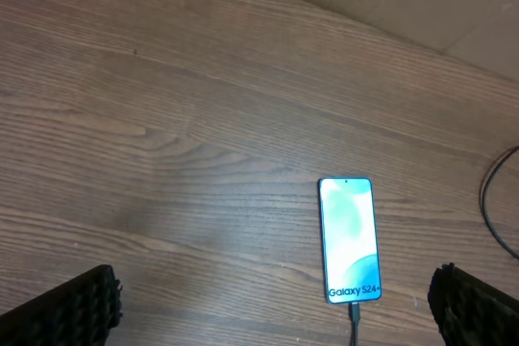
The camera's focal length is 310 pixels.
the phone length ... 16 cm.
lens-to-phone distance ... 39 cm.
